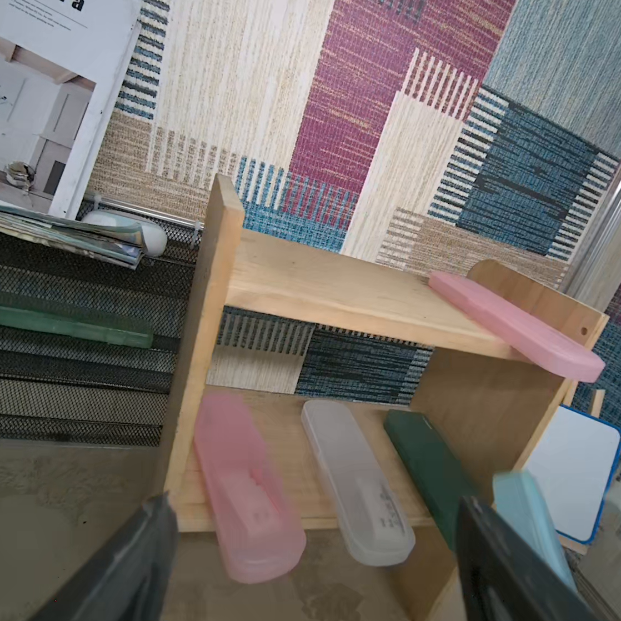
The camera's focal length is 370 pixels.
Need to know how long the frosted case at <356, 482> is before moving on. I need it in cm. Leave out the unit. 21.4
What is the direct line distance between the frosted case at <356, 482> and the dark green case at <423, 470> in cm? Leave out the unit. 10.2
